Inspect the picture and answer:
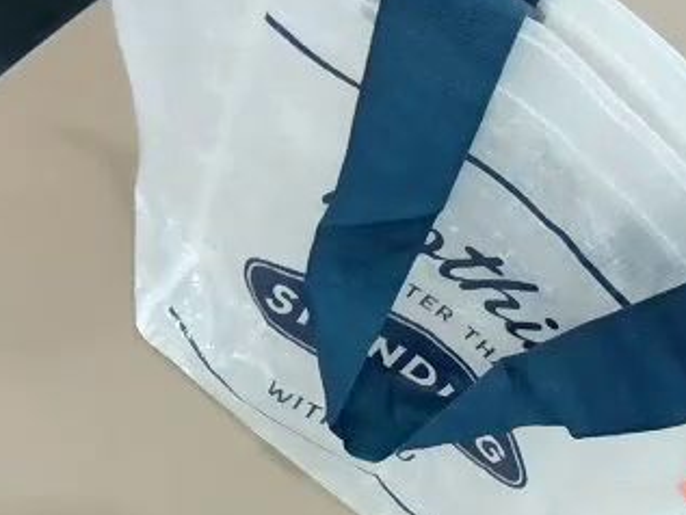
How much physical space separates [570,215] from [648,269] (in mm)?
28

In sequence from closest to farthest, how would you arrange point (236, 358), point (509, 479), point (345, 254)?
1. point (345, 254)
2. point (509, 479)
3. point (236, 358)

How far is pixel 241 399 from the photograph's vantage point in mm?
405

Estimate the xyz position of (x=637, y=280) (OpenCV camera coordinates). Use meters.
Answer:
(0.086, 0.005, 0.219)

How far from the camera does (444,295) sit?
0.289m

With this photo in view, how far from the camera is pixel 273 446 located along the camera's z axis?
42.3 cm

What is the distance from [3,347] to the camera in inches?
16.39

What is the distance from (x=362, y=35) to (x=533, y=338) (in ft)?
0.396

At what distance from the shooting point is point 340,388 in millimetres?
308

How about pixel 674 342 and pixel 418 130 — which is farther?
pixel 418 130

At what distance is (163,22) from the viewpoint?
0.886 ft

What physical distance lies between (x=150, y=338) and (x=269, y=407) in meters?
0.084

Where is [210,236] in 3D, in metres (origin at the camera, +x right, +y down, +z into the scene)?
(-0.057, -0.009, 0.338)

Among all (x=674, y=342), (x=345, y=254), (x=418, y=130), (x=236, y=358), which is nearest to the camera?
(x=674, y=342)

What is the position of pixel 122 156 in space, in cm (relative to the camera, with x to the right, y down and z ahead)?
(-13.1, -6.3, 45.8)

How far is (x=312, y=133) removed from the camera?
26.1 centimetres

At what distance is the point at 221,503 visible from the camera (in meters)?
0.413

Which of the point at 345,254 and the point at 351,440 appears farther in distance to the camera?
the point at 351,440

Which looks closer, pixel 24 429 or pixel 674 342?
pixel 674 342

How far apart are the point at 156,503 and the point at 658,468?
0.272 m

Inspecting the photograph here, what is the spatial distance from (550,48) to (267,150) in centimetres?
11.9

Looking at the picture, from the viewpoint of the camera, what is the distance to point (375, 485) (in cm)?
40.4

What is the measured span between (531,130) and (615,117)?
26 mm
